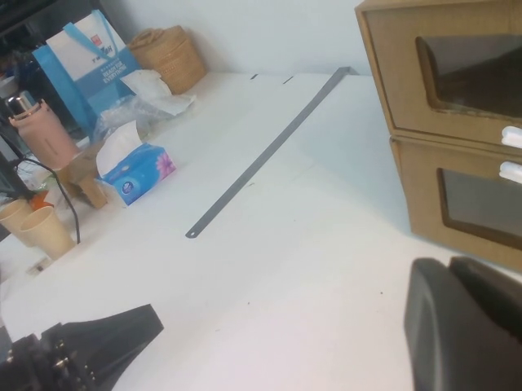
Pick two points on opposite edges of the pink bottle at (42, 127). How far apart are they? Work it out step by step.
True size ~ 10.3 cm
Edge pixels: (25, 141), (57, 117)
Size in pixels = sqrt((57 - 25)**2 + (141 - 117)**2) = 40 px
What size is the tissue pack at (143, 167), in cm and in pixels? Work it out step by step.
True size ~ 12.9 cm
Edge pixels: (115, 190), (165, 151)
Size in pixels = sqrt((165 - 115)**2 + (190 - 151)**2) = 63 px
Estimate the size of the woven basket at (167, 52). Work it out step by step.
True size ~ 22.5 cm
Edge pixels: (149, 28), (189, 88)
Size in pixels = sqrt((189 - 149)**2 + (88 - 28)**2) = 72 px
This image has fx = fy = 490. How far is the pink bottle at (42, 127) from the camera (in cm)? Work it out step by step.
Depth = focal length * true size / size in pixels = 490 * 10.3 / 40 = 126.2 cm
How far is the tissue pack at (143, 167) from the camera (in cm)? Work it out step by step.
Depth = focal length * true size / size in pixels = 490 * 12.9 / 63 = 100.3 cm
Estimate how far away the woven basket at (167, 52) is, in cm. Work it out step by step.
Depth = focal length * true size / size in pixels = 490 * 22.5 / 72 = 153.1 cm
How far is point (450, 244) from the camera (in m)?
0.566
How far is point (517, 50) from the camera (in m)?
0.357
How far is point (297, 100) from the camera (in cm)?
108.3
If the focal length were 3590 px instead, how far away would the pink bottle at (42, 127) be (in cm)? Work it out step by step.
Depth = focal length * true size / size in pixels = 3590 * 10.3 / 40 = 924.4 cm
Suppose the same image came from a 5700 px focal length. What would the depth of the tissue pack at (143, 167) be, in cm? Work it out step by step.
Depth = focal length * true size / size in pixels = 5700 * 12.9 / 63 = 1167.1 cm
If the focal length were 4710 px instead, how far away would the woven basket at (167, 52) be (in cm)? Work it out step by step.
Depth = focal length * true size / size in pixels = 4710 * 22.5 / 72 = 1471.9 cm
